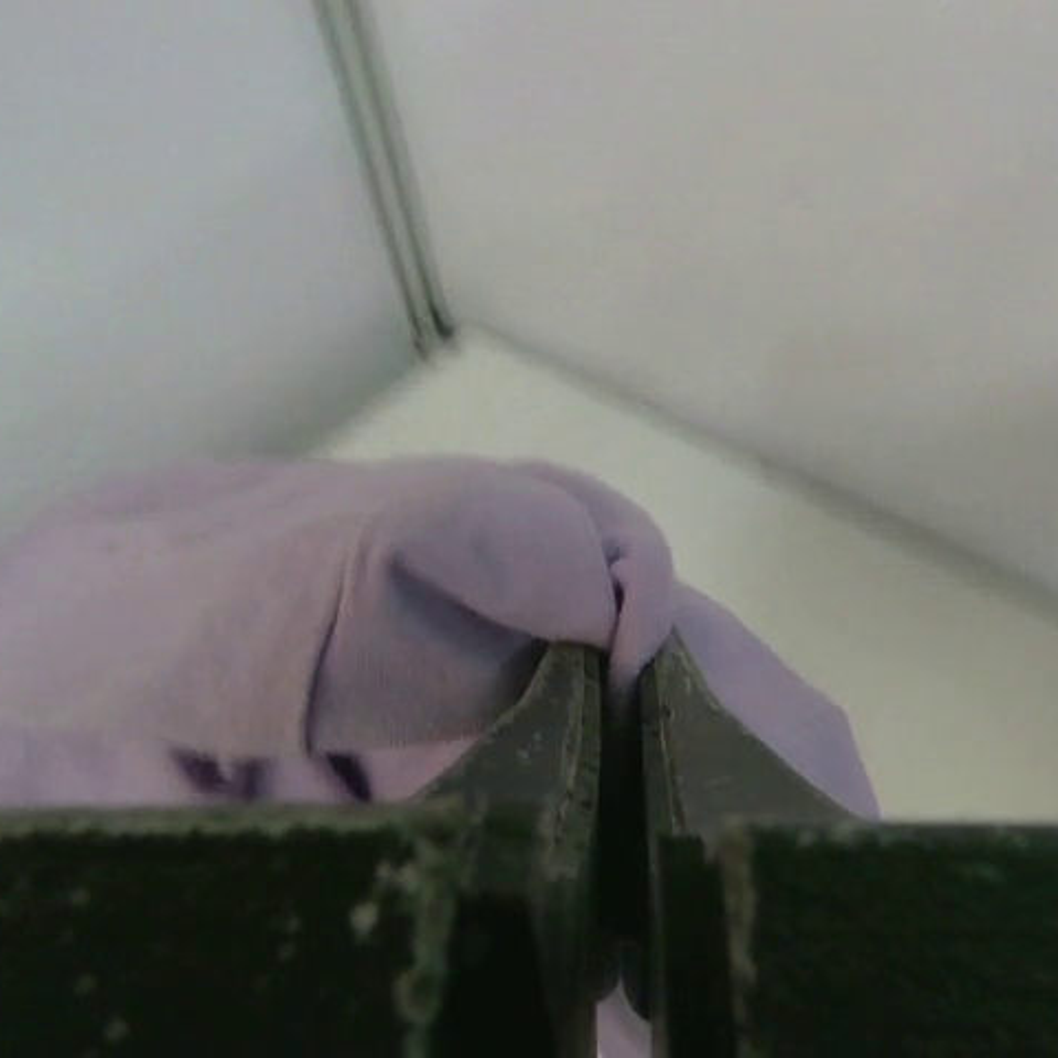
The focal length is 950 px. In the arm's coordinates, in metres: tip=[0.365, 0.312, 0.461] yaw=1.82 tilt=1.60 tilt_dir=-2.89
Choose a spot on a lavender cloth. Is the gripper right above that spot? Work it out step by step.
Lavender cloth: at (479, 556)
Where the gripper would land: (622, 644)
Offset right in the picture ≈ -0.018 m
Offset up in the picture ≈ -0.001 m
Picture right, in the arm's axes = (cos(yaw), sin(yaw)) = (cos(1.82), sin(1.82)) = (-0.247, 0.969)
Picture up, in the arm's axes = (-sin(yaw), cos(yaw)) = (-0.969, -0.247)
Move = offset right × picture right + offset up × picture up = -0.018 × (-0.247, 0.969) + (-0.001) × (-0.969, -0.247) = (0.005, -0.017) m
Target = tip + move = (0.365, 0.312) + (0.005, -0.017) = (0.370, 0.295) m
Length of the move = √(0.005² + (-0.017)²) = 0.018 m
Lined up (within 0.02 m)? 0.018 < 0.02, so yes
